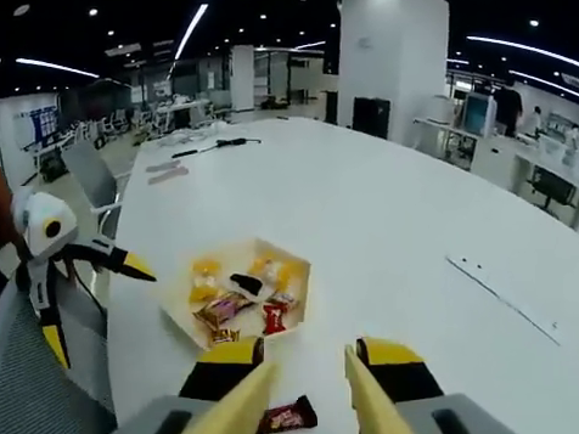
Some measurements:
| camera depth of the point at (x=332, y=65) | 322.8 centimetres |
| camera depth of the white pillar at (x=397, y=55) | 223.0 centimetres |
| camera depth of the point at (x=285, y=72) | 585.8 centimetres |
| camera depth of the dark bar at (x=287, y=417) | 19.6 centimetres |
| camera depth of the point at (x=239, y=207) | 60.6 centimetres |
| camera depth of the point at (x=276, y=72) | 581.2 centimetres |
